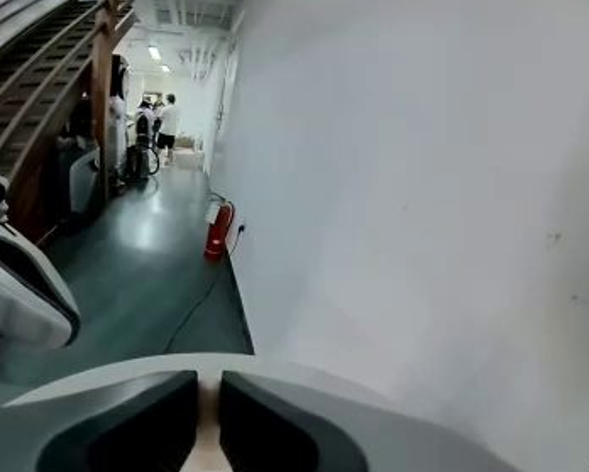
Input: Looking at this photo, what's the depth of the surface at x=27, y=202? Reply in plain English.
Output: Somewhere near 98.1 cm.
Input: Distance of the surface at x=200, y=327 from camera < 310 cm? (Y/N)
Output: Y
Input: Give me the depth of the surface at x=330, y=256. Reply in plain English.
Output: About 67.0 cm from the camera.
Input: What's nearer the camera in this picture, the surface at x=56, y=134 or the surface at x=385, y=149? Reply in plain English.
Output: Pretty sure it's the surface at x=385, y=149.
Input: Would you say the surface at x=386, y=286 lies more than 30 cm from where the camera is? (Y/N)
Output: Y
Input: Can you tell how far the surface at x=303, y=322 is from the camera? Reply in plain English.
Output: Close to 74.4 cm.
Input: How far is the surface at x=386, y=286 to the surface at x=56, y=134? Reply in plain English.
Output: approx 212.1 cm
